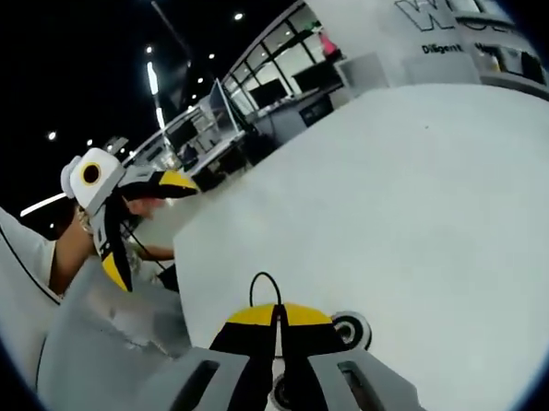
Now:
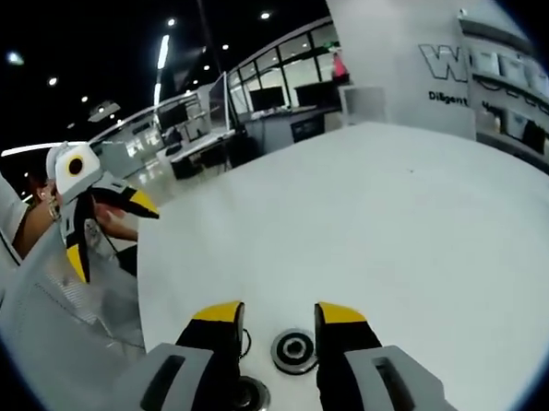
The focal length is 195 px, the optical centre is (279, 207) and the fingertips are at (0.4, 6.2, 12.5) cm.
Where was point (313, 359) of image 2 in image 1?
[363, 343]
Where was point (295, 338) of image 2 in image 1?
[343, 322]
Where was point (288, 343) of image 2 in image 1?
[337, 328]
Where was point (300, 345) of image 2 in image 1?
[349, 328]
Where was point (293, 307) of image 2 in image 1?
[338, 290]
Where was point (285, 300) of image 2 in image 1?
[329, 285]
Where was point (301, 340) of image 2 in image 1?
[349, 323]
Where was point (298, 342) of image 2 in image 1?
[347, 326]
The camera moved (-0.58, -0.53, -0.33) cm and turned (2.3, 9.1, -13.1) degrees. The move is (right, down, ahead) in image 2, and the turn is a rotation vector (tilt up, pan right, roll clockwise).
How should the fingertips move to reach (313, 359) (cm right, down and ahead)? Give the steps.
Same point in image 1: (363, 343)
Lens distortion: too large to triangulate
Depth by eye ≈ 12.0 cm
Right of the camera ≈ 2.8 cm
Down from the camera ≈ 12.2 cm
From the fingertips = (right, down, depth) − fingertips = (2.8, 12.2, 12.0) − (0.4, 6.2, 12.5) = (2.4, 6.0, -0.5) cm
Would the fingertips close on that exact spot? no
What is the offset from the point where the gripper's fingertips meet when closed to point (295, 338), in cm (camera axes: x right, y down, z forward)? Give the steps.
Same point in image 1: (343, 322)
Lens distortion: too large to triangulate
Depth by eye ≈ 13.9 cm
Right of the camera ≈ 1.4 cm
Down from the camera ≈ 11.2 cm
From the fingertips = (right, down, depth) − fingertips = (1.4, 11.2, 13.9) − (0.4, 6.2, 12.5) = (1.0, 5.0, 1.4) cm
Would the fingertips close on that exact spot? no
